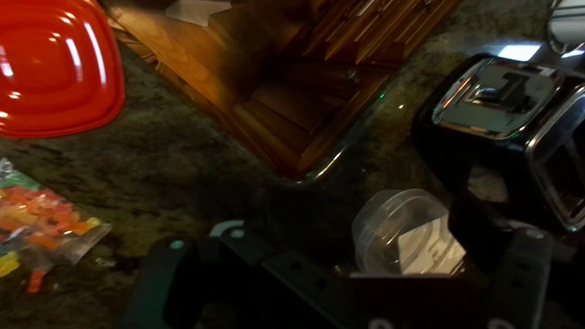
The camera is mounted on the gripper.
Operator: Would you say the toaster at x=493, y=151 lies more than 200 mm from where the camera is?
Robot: yes
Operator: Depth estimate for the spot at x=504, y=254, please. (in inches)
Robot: 3.8 in
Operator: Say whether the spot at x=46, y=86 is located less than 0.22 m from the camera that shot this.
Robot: no
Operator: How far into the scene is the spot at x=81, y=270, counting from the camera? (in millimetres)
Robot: 443 mm
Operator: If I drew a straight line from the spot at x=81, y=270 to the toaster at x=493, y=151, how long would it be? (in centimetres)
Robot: 55.9 cm
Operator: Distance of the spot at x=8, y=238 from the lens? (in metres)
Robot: 0.399 m
